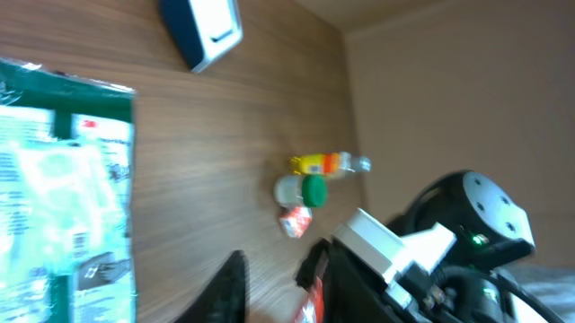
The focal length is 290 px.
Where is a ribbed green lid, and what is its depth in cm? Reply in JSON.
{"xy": [314, 187], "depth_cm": 55.4}
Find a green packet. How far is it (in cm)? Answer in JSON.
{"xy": [58, 107], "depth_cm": 28.4}
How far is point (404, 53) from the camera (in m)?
0.904
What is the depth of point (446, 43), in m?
0.843
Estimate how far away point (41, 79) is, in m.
0.276
